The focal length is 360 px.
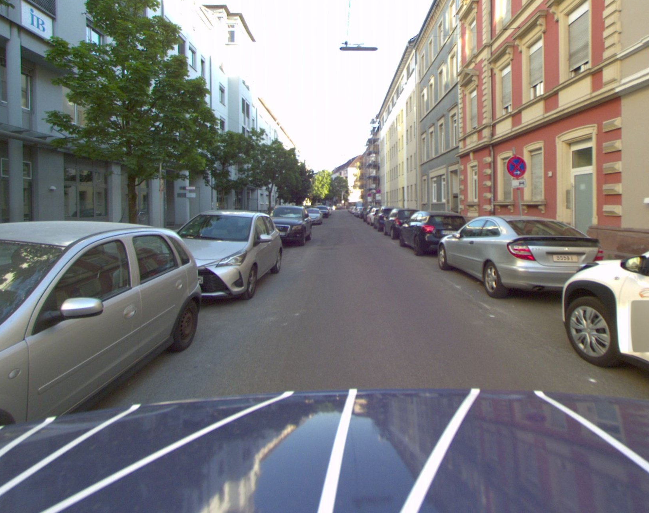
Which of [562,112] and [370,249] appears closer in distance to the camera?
[562,112]

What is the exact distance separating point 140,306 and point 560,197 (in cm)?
1157

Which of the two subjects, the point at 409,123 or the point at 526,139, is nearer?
the point at 526,139

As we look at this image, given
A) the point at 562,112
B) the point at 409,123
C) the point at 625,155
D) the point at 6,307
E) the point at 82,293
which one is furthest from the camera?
the point at 409,123

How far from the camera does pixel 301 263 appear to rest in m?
11.3

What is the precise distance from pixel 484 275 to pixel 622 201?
497 cm

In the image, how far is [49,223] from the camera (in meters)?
13.0

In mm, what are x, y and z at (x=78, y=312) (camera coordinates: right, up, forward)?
(-1748, -383, 2848)

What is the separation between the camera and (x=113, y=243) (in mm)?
3718

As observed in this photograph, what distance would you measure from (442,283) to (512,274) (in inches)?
98.0

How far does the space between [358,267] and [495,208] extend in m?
8.72

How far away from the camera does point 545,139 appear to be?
434 inches

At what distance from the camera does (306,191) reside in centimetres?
4500

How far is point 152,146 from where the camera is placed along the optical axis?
9454 mm

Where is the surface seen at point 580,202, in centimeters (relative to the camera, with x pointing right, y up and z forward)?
(756, 156, 991)

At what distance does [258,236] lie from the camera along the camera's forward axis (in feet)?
24.5

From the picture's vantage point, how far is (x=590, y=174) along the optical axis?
30.7ft

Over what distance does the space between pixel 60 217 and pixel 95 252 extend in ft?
41.7

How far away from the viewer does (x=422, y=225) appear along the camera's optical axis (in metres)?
11.2

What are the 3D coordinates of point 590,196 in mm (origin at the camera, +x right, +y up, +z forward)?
(7530, 1650, 9440)

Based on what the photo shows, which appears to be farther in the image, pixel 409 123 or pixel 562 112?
pixel 409 123

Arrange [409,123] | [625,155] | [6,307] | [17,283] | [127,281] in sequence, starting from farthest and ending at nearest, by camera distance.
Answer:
[409,123]
[625,155]
[127,281]
[17,283]
[6,307]

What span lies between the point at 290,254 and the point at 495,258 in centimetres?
874
